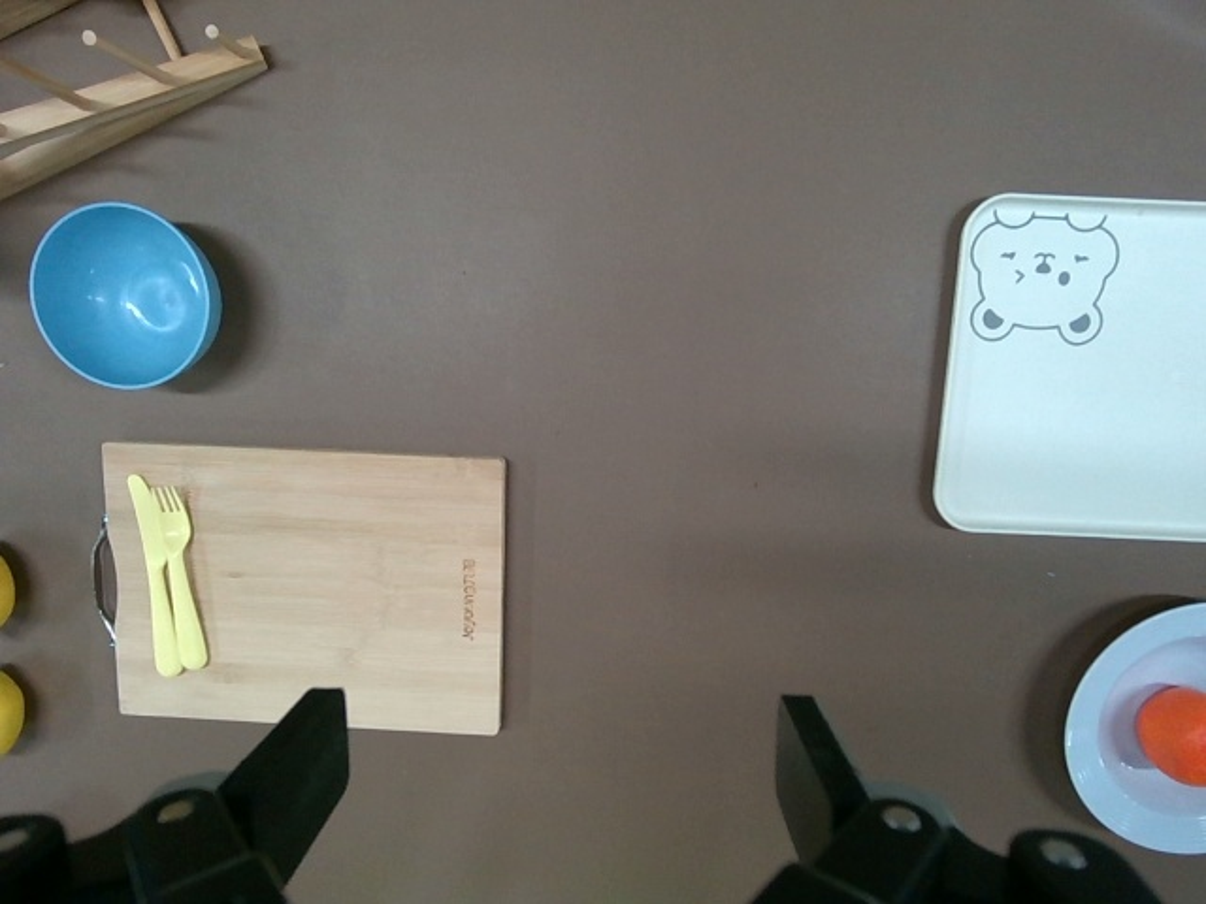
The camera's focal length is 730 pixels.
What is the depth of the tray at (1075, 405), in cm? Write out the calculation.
True size ≈ 26.8 cm
Edges: (1069, 533), (1083, 198)
Size in pixels = √((1083 - 1069)² + (533 - 198)²) = 335 px
Depth = focal length · true size / size in pixels = 730 · 26.8 / 335 = 58.4 cm
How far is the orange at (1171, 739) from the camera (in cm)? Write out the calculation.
True size ≈ 6.9 cm
Edges: (1171, 688), (1171, 776)
Size in pixels = 776 - 688 = 88 px
Depth = focal length · true size / size in pixels = 730 · 6.9 / 88 = 57.2 cm
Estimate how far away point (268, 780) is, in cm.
11.6
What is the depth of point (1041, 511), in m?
0.60
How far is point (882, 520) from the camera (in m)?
0.60
